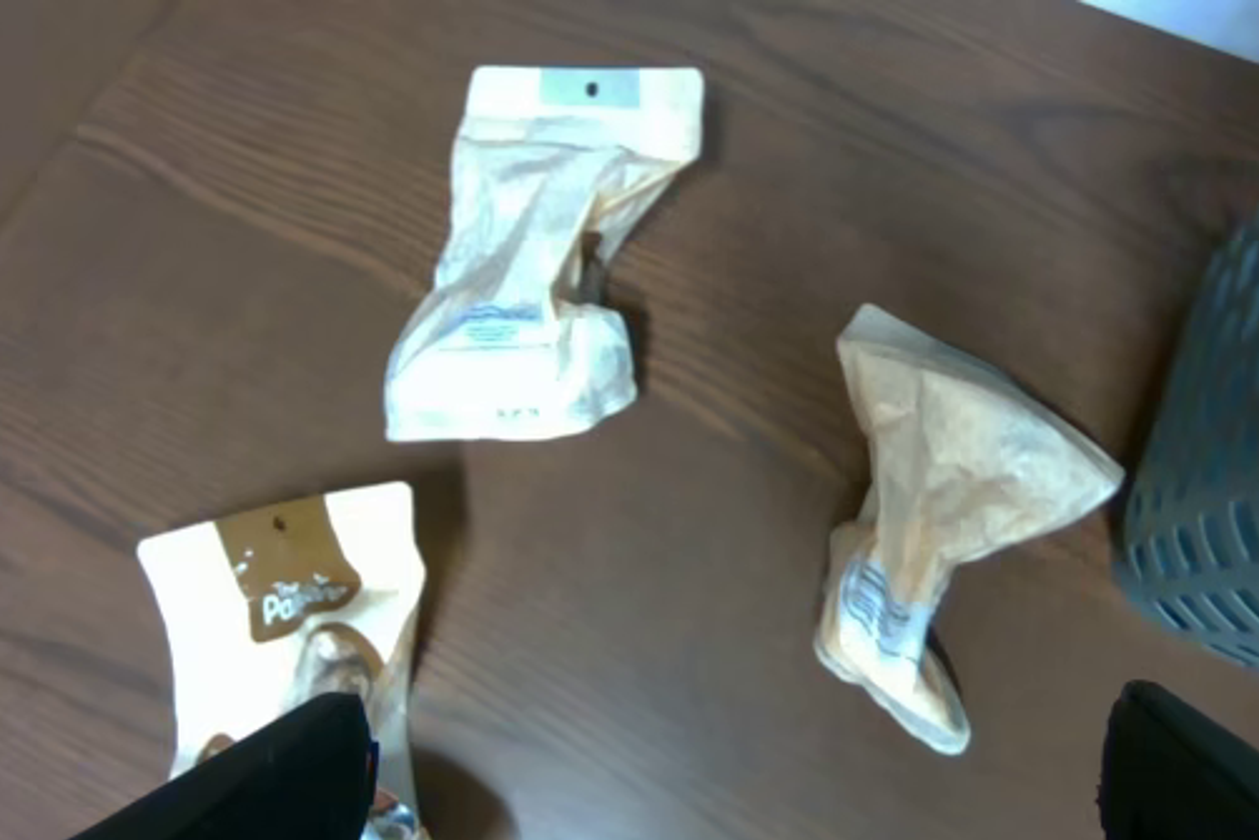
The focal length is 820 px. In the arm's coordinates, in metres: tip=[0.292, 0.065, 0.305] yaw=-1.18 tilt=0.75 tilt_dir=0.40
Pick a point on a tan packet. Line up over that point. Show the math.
Tan packet: at (994, 475)
Where the gripper would land: (682, 707)
Offset right in the picture ≈ 0.148 m
Offset up in the picture ≈ 0.108 m
Picture right, in the arm's axes = (cos(yaw), sin(yaw)) = (cos(-1.18), sin(-1.18)) = (0.381, -0.925)
Picture up, in the arm's axes = (-sin(yaw), cos(yaw)) = (0.925, 0.381)
Move = offset right * picture right + offset up * picture up = 0.148 * (0.381, -0.925) + 0.108 * (0.925, 0.381) = (0.156, -0.096) m
New position = tip + move = (0.292, 0.065) + (0.156, -0.096) = (0.448, -0.031) m
Distance to move = sqrt(0.156^2 + (-0.096)^2) = 0.183 m
Lined up to begin with (within 0.02 m)? 0.183 >= 0.02, so no
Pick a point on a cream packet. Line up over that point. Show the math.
Cream packet: at (575, 136)
Where the gripper would land: (682, 707)
Offset right in the picture ≈ -0.062 m
Offset up in the picture ≈ 0.300 m
Picture right, in the arm's axes = (cos(yaw), sin(yaw)) = (cos(-1.18), sin(-1.18)) = (0.381, -0.925)
Picture up, in the arm's axes = (-sin(yaw), cos(yaw)) = (0.925, 0.381)
Move = offset right * picture right + offset up * picture up = -0.062 * (0.381, -0.925) + 0.300 * (0.925, 0.381) = (0.254, 0.172) m
New position = tip + move = (0.292, 0.065) + (0.254, 0.172) = (0.546, 0.237) m
Distance to move = sqrt(0.254^2 + 0.172^2) = 0.307 m
Lined up to begin with (within 0.02 m)? 0.307 >= 0.02, so no
